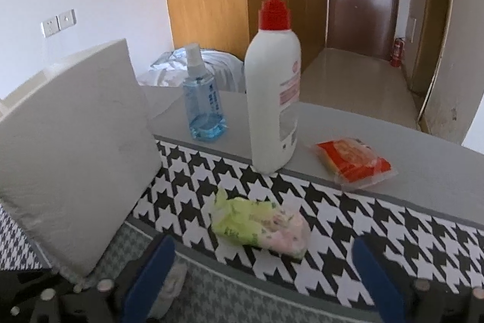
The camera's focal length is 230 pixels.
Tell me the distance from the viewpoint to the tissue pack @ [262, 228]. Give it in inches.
6.9 in
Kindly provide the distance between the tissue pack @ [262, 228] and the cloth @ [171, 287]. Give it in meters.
0.087 m
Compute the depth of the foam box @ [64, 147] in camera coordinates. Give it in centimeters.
12.8 cm
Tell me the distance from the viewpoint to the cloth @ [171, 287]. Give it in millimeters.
156 mm
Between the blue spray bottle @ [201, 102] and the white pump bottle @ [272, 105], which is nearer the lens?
the white pump bottle
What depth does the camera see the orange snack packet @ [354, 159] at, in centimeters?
23.3 cm
